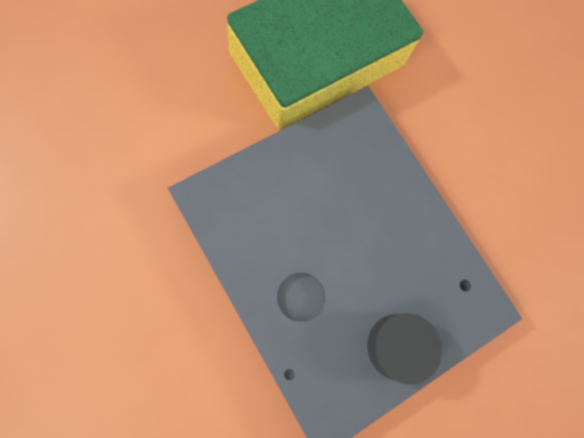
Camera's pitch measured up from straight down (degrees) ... 14 degrees
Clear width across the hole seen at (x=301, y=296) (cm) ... 3 centimetres
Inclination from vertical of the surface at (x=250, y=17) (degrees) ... 90 degrees
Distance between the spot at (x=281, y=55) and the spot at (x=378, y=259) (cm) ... 13 centimetres
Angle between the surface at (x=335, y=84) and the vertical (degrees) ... 1 degree
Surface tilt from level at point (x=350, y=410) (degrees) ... 0 degrees
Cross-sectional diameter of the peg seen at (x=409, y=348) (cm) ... 4 centimetres
